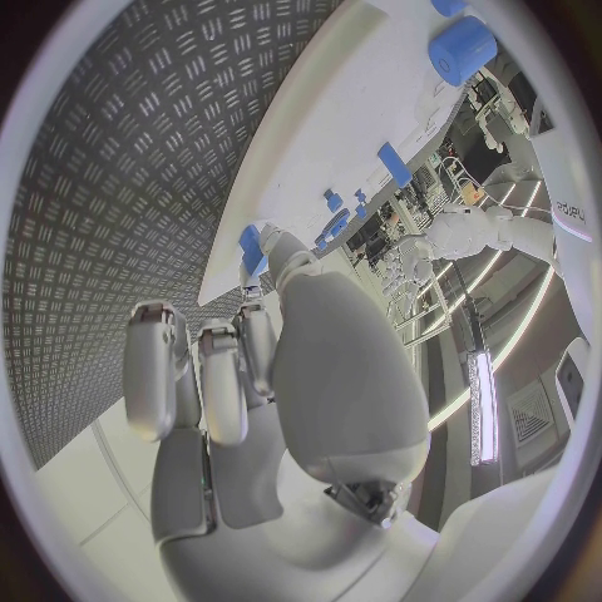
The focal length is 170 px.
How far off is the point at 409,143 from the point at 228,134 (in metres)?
0.264

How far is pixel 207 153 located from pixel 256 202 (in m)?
0.044

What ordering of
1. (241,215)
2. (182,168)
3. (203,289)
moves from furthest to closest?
(203,289), (241,215), (182,168)

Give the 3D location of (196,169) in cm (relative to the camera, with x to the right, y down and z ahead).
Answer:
(-4.7, -5.0, 6.3)

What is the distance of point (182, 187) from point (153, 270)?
0.052m

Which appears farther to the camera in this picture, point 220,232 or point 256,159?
point 220,232

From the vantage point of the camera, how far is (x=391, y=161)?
0.411 feet

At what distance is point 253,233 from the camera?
118 millimetres

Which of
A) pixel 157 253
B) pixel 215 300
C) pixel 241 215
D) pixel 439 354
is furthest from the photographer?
pixel 439 354

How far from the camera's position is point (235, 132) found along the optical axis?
2.41 inches

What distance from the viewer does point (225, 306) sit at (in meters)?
0.258

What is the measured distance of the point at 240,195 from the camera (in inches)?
3.48

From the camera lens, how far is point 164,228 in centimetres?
7.3

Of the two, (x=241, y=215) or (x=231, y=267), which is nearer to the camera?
(x=241, y=215)

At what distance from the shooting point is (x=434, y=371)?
6.849 feet

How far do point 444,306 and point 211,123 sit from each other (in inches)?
65.57

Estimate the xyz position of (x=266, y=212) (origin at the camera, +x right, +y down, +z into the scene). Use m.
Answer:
(-0.022, -0.053, 0.119)

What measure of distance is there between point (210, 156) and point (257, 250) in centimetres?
6.2

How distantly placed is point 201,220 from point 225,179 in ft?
0.084

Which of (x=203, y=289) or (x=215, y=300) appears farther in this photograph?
(x=215, y=300)

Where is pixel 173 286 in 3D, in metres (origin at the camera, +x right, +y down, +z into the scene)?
(-0.099, -0.009, 0.116)

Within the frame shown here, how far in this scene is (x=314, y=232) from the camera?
0.859 ft

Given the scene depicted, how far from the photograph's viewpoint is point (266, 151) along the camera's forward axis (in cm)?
7.2
